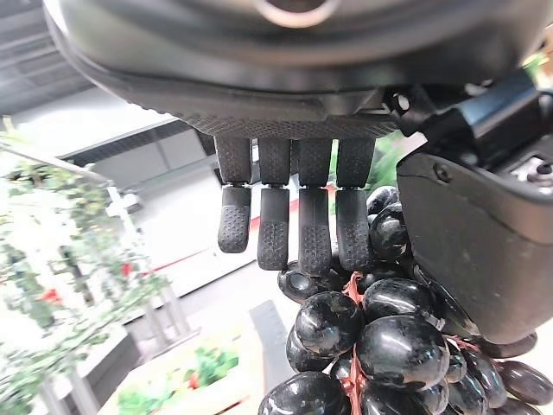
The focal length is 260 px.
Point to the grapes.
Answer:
(390, 345)

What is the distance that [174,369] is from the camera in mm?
840

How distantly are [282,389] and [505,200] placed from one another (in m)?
0.09

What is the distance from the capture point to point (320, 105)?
59mm

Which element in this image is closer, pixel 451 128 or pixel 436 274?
pixel 451 128

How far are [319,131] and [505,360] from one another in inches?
4.81

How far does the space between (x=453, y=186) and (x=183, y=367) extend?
1.00 m

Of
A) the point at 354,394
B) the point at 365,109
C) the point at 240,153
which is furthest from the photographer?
the point at 240,153

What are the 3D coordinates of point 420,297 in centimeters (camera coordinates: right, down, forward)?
(4.5, 2.8, 8.9)

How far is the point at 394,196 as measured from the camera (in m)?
0.13

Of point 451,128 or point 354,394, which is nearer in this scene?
point 451,128

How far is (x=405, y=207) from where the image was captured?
0.268ft

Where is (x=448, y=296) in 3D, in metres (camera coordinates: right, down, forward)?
(0.052, 0.026, 0.085)

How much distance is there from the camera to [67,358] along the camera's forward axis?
1.02 meters

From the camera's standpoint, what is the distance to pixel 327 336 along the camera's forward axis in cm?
9.7

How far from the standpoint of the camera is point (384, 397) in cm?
8.0

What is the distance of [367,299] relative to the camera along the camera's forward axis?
0.326ft

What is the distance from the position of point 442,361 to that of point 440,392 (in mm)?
15
